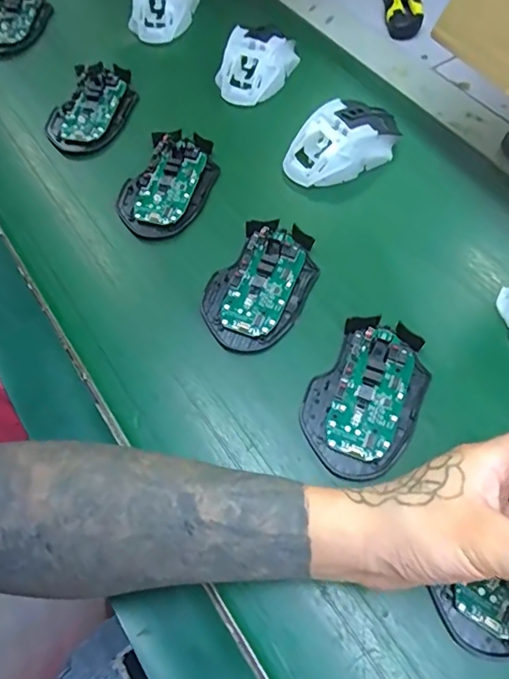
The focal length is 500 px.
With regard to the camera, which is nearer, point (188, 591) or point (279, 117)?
point (188, 591)

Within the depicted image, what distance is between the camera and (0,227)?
441 mm

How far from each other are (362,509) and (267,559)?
55 mm

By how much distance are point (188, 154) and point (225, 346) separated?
0.650 feet

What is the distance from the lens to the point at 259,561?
0.841 feet

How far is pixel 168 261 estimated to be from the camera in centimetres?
41.5

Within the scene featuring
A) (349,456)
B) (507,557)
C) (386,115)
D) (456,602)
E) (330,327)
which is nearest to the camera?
(507,557)

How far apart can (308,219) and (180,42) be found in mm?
304

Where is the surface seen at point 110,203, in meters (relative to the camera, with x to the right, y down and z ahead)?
(-0.129, -0.122, 0.447)

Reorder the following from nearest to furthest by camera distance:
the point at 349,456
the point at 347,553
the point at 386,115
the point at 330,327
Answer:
the point at 347,553 → the point at 349,456 → the point at 330,327 → the point at 386,115

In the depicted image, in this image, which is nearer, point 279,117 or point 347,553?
point 347,553

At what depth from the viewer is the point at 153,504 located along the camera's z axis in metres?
0.258

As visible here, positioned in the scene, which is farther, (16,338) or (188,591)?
(16,338)

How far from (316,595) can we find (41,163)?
17.69 inches

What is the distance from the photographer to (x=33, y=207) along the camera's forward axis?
47.9 centimetres

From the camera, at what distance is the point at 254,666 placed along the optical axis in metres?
0.289

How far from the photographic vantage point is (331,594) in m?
0.299

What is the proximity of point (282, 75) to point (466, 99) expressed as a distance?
7.35 inches

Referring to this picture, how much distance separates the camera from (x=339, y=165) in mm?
443

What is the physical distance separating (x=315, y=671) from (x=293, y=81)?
51.8 centimetres

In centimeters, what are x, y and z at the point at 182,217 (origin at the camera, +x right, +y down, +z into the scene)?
(-6.3, -10.7, 43.8)

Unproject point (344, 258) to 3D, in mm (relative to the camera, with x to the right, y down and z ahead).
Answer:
(74, -67, 411)

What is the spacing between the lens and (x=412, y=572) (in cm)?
22.9
